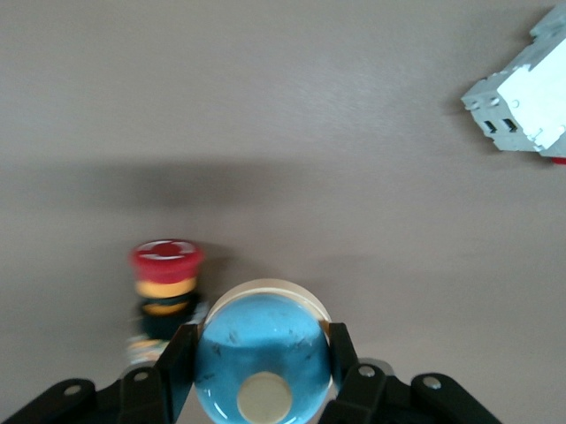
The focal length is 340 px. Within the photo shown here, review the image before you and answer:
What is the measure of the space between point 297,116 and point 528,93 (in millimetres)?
120

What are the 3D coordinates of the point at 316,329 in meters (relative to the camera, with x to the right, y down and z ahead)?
(0.012, 0.046, 0.133)

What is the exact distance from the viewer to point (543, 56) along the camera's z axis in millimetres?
171

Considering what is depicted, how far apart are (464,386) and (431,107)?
0.645 feet

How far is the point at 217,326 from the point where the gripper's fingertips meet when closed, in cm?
3.8

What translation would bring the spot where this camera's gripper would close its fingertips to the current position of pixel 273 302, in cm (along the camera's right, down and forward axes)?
(0.6, -2.4, -2.7)

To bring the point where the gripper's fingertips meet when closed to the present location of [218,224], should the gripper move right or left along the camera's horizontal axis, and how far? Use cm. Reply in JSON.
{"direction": "left", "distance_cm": 3.1}

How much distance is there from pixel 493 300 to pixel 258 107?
0.202m

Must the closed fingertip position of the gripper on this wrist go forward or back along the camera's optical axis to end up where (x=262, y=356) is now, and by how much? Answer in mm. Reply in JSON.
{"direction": "back", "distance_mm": 40}

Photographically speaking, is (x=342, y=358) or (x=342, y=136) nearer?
(x=342, y=358)

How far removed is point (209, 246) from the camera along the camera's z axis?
218mm

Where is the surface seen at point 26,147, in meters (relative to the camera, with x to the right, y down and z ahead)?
(-0.154, -0.039, 0.202)

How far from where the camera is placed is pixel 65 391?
10.2 centimetres

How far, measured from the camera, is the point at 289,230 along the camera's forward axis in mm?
217

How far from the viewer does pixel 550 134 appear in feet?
0.577

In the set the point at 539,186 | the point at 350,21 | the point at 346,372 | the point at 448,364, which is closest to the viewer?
the point at 346,372

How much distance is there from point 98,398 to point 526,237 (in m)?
0.250

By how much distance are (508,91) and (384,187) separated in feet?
0.263

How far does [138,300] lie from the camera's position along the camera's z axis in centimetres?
22.3

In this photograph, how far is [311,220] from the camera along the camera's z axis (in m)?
0.216

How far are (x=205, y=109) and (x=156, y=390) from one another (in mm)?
151

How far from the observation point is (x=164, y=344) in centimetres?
20.0

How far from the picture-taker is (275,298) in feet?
0.459

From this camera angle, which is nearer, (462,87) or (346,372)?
(346,372)

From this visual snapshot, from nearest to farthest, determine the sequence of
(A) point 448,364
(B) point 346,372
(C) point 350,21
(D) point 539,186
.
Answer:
(B) point 346,372 < (C) point 350,21 < (D) point 539,186 < (A) point 448,364

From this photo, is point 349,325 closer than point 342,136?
No

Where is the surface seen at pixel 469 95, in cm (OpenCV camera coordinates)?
(10.7, -6.8, 19.7)
